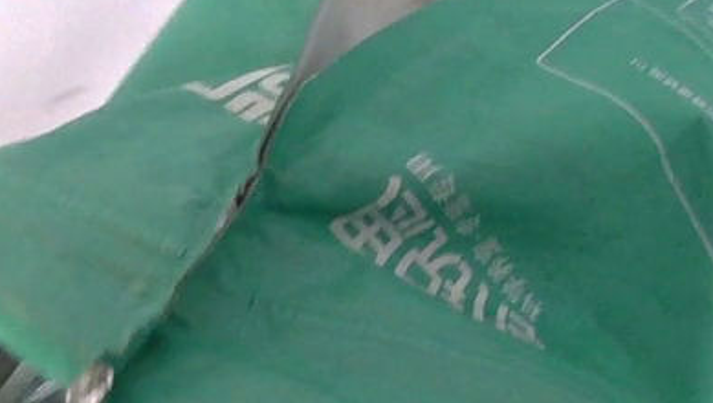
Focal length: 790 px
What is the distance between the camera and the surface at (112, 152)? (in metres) 0.105 m
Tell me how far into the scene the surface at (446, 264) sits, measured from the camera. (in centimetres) 11.0 cm
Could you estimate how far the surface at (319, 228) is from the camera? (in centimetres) 10.8 cm
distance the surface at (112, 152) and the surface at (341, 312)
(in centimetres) 3.6 cm
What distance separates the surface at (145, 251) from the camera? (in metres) 0.092 m
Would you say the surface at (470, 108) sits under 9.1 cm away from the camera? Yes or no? no
